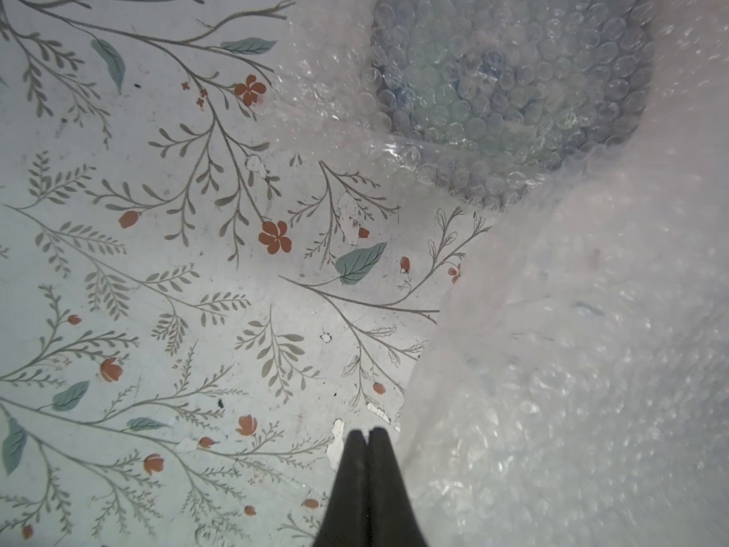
Question: In this picture, how far from the camera is the blue-green plate at pixel column 509, row 95? Give it in cm. Digits only.
Answer: 17.1

Question: Not the pixel distance, the real one: how far is the blue-green plate at pixel column 509, row 95 from point column 57, row 20? Give it in cm. Digits only.
Answer: 24.6

Question: If you stretched a string from point column 74, row 51 straight to point column 287, row 103, how long would it be? Give it in cm. Digits only.
Answer: 11.4

Question: How much distance separates the camera from point column 119, row 404? Give it in cm. Digits only.
Answer: 18.2

